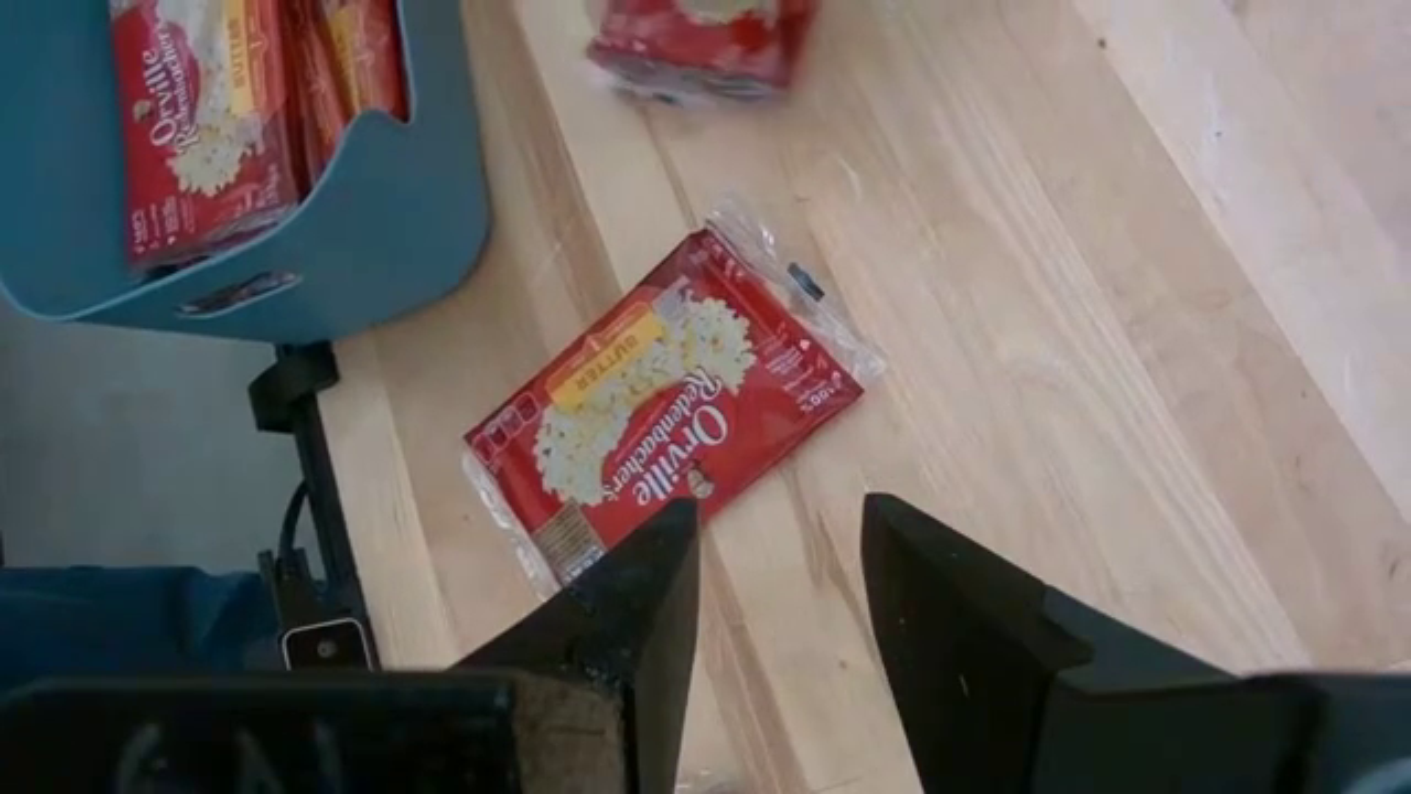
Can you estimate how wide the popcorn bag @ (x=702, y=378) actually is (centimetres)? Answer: It measures about 10.2 cm.
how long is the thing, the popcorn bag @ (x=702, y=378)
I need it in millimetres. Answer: Roughly 176 mm at its longest.
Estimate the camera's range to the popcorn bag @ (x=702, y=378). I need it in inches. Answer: Estimated at 12.2 in.
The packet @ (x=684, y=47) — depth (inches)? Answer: It's 13.3 in away.
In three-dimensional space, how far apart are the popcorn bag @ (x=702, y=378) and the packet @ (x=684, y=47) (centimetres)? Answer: 16.1 cm or so.
